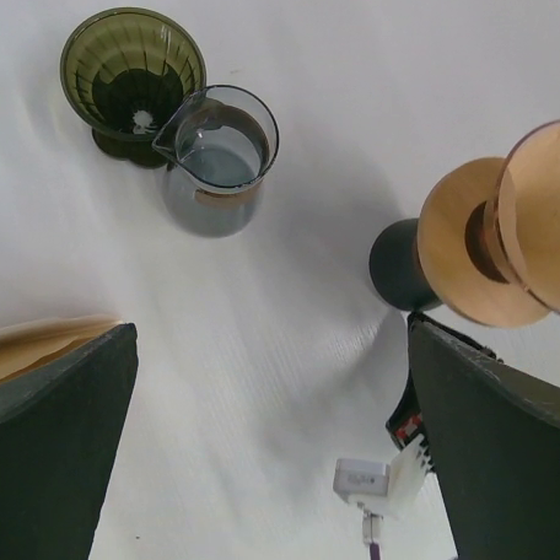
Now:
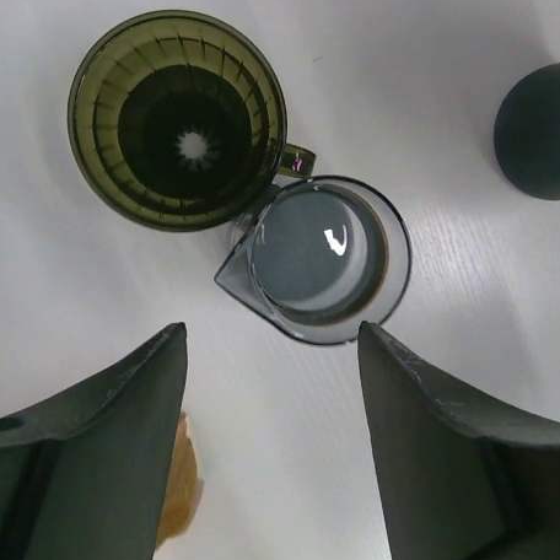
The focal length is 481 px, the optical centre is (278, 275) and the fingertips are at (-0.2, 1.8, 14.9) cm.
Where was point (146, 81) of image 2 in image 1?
[115, 59]
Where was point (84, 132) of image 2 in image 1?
[70, 74]
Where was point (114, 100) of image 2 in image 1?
[92, 63]
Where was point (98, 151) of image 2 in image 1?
[78, 90]
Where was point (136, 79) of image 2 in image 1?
[108, 54]
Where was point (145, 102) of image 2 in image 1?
[113, 73]
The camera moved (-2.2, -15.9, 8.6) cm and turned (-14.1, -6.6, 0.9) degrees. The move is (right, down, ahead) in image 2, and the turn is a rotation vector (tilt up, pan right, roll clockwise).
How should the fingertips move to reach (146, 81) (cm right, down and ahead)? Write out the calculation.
In image 1: (115, 59)
Lens distortion: small
With the camera's turn undone = (115, 59) rotated by (14.1, 6.6, -0.9) degrees = (150, -90)
Parallax in y = -90 - 81 = -171 px
Pixels from centre = -90 - 275 = -365 px
Depth = (focal length * move down - pixels from centre * move ahead) / parallax = (481 * (-15.9) - (-365) * 8.6) / (-171) = (-7647.9 - (-3139)) / (-171) = -4508.9 / (-171) = 26.4 cm
Right of the camera = (x - centre x) * depth / focal length = (146 - 278) * 26.4 / 481 = -7.2 cm
Down from the camera = (y - centre y) * depth / focal length = (81 - 275) * 26.4 / 481 = -10.6 cm
Offset = (right, down, depth) - fingertips = (-7.2, -10.6, 26.4) - (-0.2, 1.8, 14.9) = (-7.0, -12.4, 11.5) cm
Between the fingers? no
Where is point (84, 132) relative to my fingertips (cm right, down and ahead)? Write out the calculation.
In image 1: (70, 74)
Lens distortion: small
With the camera's turn undone = (70, 74) rotated by (14.1, 6.6, -0.9) degrees = (104, -67)
Parallax in y = -67 - 132 = -199 px
Pixels from centre = -67 - 275 = -342 px
Depth = (focal length * move down - pixels from centre * move ahead) / parallax = (481 * (-15.9) - (-342) * 8.6) / (-199) = (-7647.9 - (-2941.2)) / (-199) = -4706.7 / (-199) = 23.7 cm
Right of the camera = (x - centre x) * depth / focal length = (84 - 278) * 23.7 / 481 = -9.6 cm
Down from the camera = (y - centre y) * depth / focal length = (132 - 275) * 23.7 / 481 = -7.0 cm
Offset = (right, down, depth) - fingertips = (-9.6, -7.0, 23.7) - (-0.2, 1.8, 14.9) = (-9.4, -8.8, 8.8) cm
Between the fingers? no
